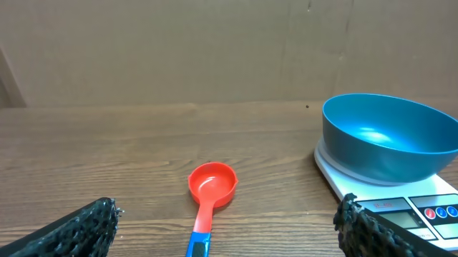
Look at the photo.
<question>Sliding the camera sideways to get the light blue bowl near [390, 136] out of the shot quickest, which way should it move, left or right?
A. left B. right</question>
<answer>A.</answer>
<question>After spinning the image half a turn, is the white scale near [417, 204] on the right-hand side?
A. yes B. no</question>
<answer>B.</answer>
